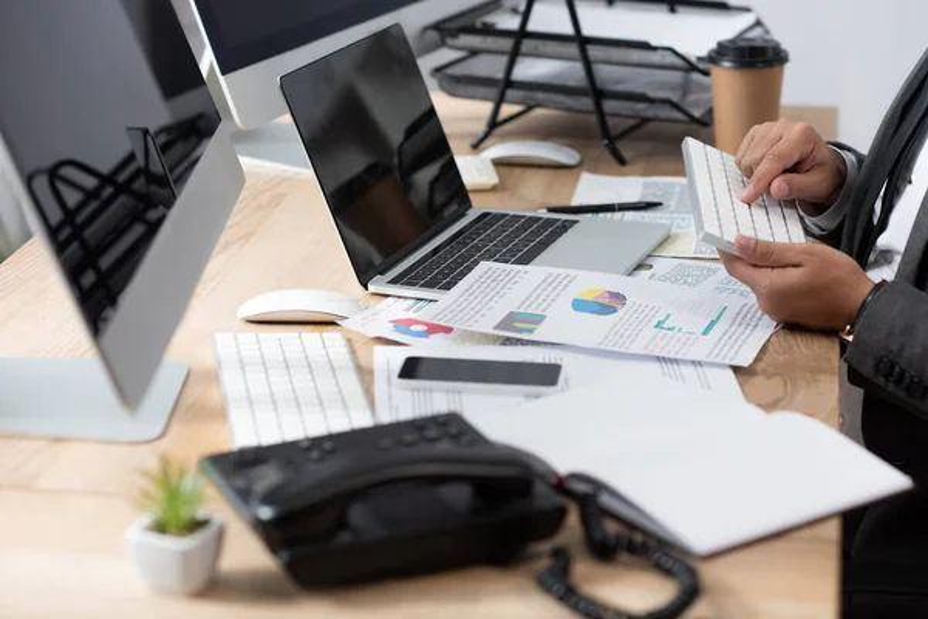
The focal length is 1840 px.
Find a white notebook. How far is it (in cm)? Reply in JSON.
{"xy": [696, 461], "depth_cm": 130.3}
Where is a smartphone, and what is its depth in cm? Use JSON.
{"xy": [480, 375], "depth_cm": 145.8}
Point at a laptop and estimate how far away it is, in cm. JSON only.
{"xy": [423, 183], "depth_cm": 180.0}
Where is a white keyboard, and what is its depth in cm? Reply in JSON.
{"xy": [290, 386], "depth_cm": 147.4}
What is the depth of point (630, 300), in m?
1.595
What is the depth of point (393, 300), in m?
1.653
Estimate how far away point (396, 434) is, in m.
1.320
